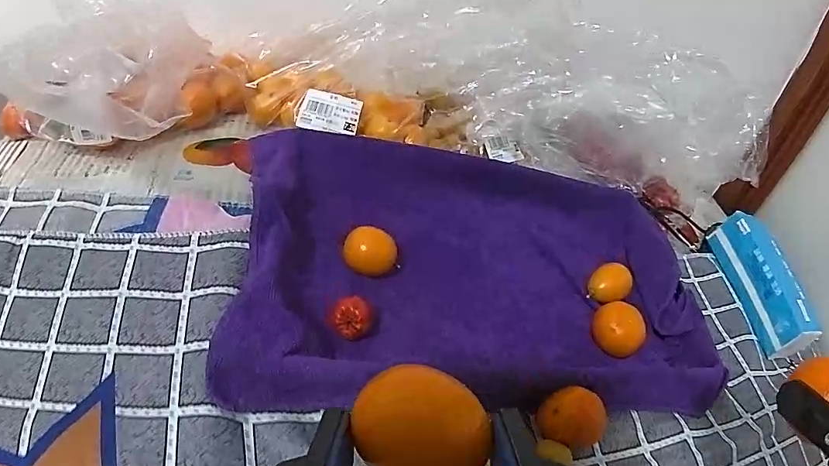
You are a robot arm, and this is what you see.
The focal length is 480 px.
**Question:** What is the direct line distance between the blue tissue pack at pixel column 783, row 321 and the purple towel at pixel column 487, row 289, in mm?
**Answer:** Roughly 321 mm

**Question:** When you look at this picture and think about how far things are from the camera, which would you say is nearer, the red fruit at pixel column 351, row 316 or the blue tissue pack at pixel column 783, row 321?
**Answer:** The red fruit

